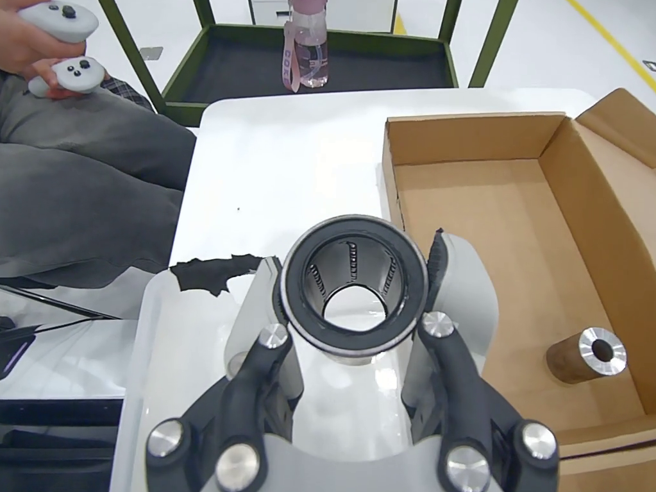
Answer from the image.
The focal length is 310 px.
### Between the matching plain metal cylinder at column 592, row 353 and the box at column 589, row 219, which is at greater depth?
box

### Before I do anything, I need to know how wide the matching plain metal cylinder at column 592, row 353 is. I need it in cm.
3.8

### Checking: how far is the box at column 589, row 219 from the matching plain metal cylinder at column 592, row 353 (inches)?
6.1

